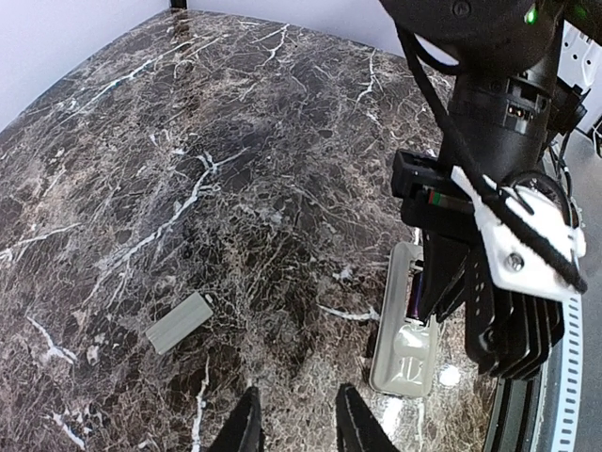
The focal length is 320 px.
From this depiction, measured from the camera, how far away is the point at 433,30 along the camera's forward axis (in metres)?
0.081

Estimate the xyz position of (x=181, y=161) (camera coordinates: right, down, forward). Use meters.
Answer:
(-0.120, -0.070, 0.326)

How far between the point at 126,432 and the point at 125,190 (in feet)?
0.747

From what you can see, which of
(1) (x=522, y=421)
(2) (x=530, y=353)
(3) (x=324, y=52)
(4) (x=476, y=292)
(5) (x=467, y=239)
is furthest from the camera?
(3) (x=324, y=52)

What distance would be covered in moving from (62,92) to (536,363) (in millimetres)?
602

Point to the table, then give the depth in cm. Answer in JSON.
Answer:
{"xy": [189, 141], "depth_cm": 34.3}

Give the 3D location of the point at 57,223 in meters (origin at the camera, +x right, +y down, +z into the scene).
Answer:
(-0.242, -0.004, 0.271)

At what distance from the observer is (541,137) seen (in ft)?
0.412

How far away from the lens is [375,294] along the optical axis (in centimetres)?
26.6

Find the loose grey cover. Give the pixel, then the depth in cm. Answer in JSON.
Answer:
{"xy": [181, 321], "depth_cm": 23.1}

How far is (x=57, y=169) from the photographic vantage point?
30.7cm

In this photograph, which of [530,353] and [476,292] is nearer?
[530,353]

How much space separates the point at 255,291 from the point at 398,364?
0.126 meters

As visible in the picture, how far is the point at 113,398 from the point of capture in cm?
19.7

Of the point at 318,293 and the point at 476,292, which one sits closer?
the point at 476,292

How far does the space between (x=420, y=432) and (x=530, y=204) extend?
0.196 m

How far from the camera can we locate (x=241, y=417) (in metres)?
0.072

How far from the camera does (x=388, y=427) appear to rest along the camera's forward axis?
207 mm

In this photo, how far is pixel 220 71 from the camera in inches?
16.82
